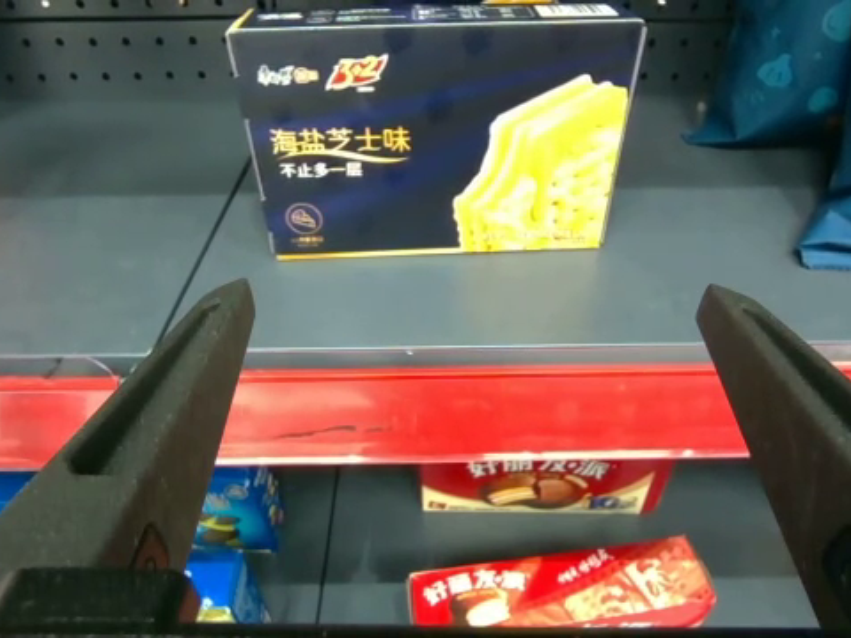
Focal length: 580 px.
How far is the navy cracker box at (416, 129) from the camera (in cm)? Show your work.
Real span ≈ 18.6 cm
Edge pixels: (247, 135), (626, 122)
Span in the image = √((626 - 247)² + (135 - 122)²) = 379 px
Distance = focal length · real span / span in the image = 580 · 18.6 / 379 = 28.5 cm
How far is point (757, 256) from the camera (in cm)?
30.8
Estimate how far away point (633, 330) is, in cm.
26.6
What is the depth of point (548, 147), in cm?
29.5
